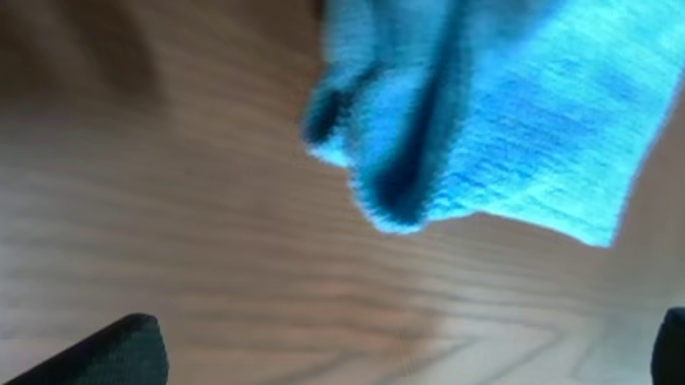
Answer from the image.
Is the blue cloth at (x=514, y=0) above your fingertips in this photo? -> Yes.
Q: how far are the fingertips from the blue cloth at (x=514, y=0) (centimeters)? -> Roughly 8.6 cm.
